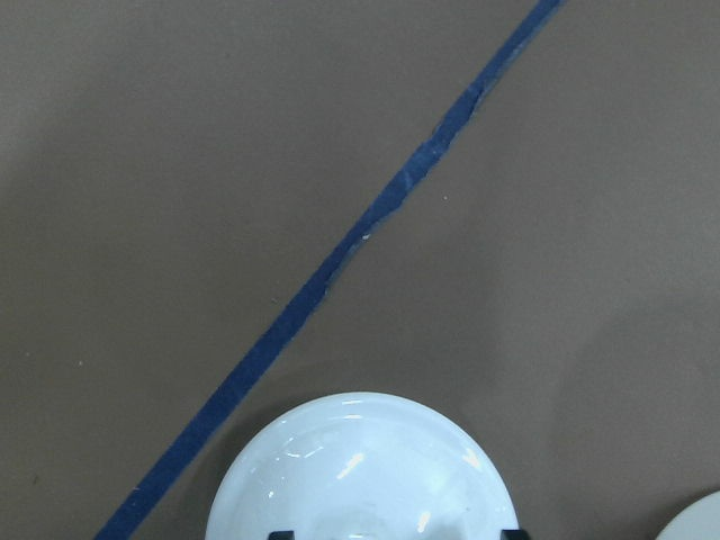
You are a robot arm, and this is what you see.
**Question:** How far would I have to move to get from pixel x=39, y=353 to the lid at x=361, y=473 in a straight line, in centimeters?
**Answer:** 12.7

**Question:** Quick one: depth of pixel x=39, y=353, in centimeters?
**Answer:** 19.4

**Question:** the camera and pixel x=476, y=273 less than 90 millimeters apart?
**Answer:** no

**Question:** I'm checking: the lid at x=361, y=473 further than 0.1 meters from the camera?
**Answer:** yes

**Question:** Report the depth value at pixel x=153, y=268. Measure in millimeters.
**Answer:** 196

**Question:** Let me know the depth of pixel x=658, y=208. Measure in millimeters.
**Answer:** 197

